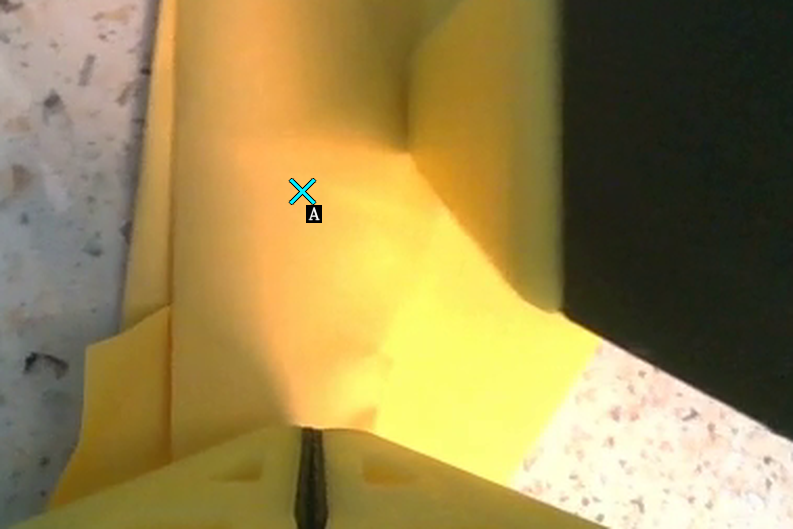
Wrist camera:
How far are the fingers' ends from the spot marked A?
1.3 inches.
